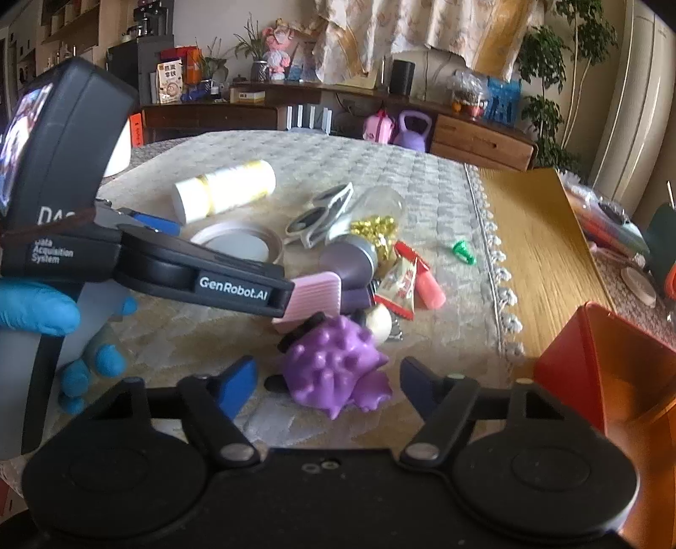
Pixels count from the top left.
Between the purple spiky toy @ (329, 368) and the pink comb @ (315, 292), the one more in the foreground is the purple spiky toy.
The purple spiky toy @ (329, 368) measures 1.8 inches across.
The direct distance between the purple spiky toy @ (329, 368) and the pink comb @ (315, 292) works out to 3.2 inches.
